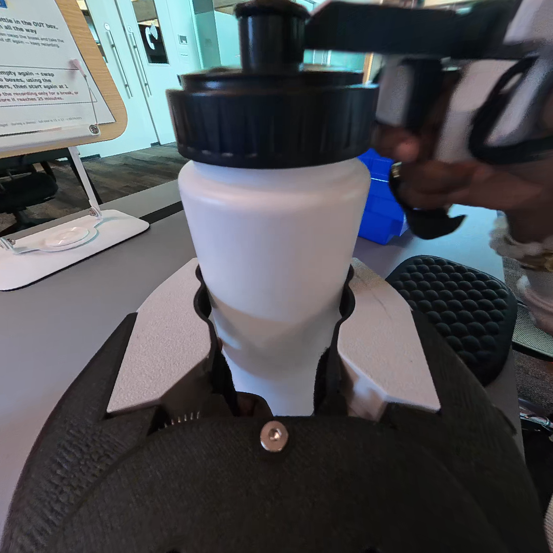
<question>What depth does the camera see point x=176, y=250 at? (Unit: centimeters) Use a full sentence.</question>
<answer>The camera sees point x=176, y=250 at a depth of 38.4 centimeters.</answer>
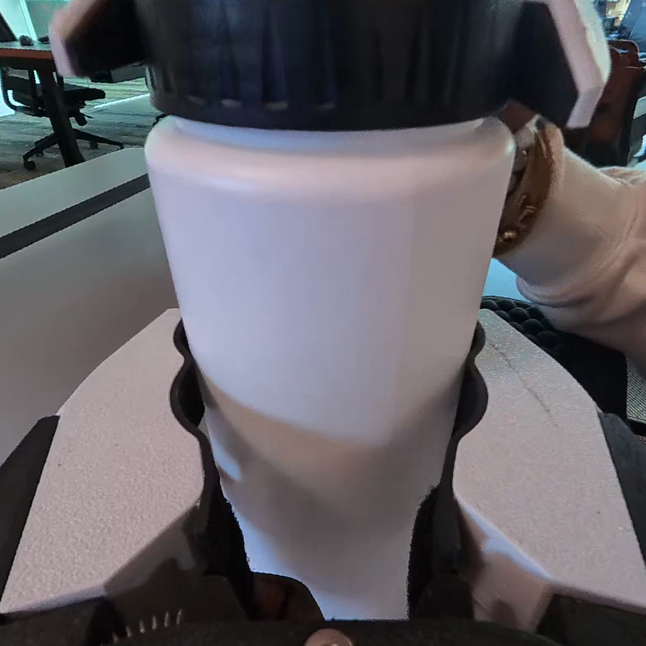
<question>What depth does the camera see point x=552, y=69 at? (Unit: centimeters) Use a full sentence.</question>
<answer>The camera sees point x=552, y=69 at a depth of 7.5 centimeters.</answer>
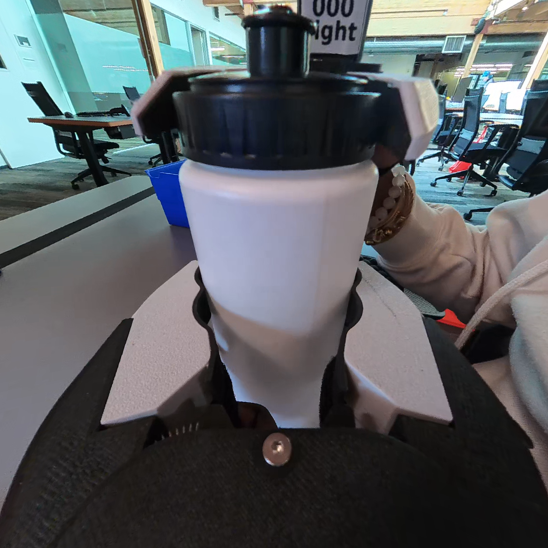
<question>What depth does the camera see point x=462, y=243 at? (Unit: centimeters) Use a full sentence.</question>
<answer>The camera sees point x=462, y=243 at a depth of 24.1 centimeters.</answer>
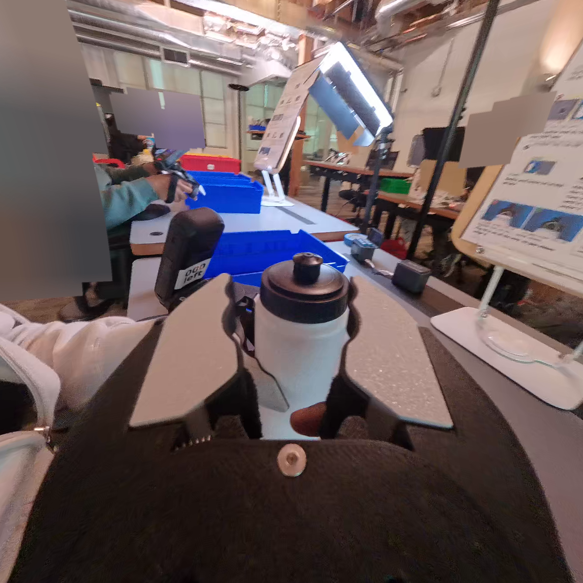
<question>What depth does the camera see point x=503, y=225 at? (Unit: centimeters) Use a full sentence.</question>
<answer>The camera sees point x=503, y=225 at a depth of 41.4 centimeters.</answer>
